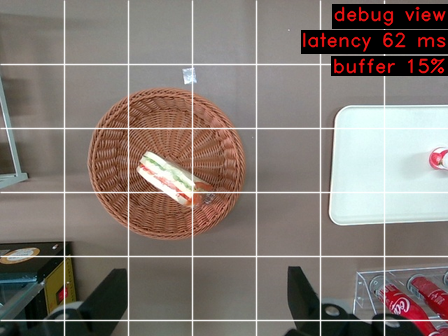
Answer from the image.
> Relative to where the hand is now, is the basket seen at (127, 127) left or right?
left
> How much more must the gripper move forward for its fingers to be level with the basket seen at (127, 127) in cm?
39.1 centimeters
